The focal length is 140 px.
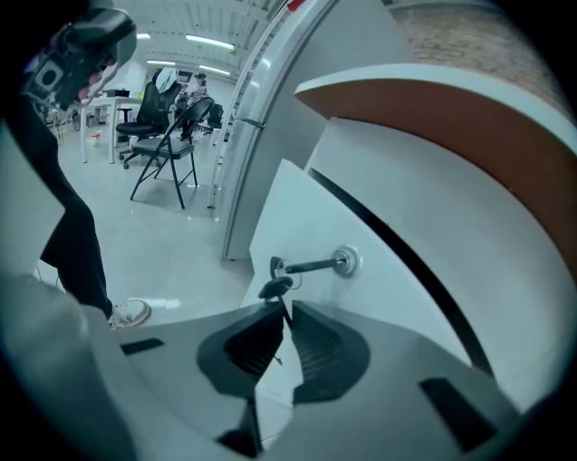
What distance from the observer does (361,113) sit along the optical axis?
0.323 feet

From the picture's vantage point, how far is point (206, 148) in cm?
226.9

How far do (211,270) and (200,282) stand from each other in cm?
8.8

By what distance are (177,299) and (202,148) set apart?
2916mm

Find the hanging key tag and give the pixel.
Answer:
(274, 288)

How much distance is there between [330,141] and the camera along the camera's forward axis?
0.152 metres

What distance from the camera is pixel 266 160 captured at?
17.60 inches

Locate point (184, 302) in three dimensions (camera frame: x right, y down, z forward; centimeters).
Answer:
(-46.1, 32.2, 47.6)

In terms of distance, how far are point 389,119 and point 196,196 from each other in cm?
133.5

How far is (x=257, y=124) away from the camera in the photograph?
1.139 feet

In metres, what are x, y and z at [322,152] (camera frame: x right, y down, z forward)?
(0.045, -0.104, 0.165)

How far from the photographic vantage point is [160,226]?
691mm

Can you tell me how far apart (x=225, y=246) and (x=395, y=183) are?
0.717m

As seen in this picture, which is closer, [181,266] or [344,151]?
[344,151]

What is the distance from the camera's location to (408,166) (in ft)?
0.248

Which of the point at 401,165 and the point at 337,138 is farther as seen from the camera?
the point at 337,138

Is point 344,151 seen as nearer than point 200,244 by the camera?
Yes

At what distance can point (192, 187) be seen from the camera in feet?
3.737
